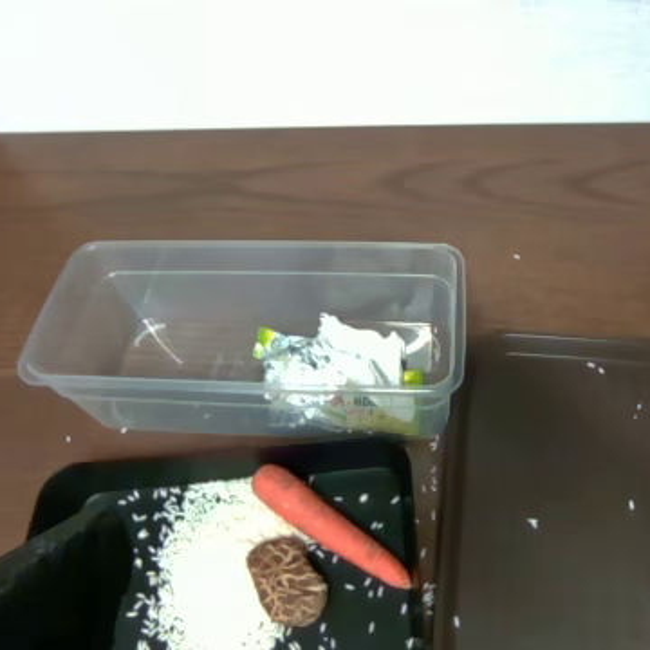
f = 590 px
* **approach-axis distance from the gripper tips to the carrot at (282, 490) (mm):** 256
* **the black tray at (354, 468) forward distance from tips along the approach axis (mm):** 290
* **L/R offset from the gripper to the carrot (mm):** left by 91
* **the black tray at (354, 468) sideways distance from gripper (mm):** left by 42
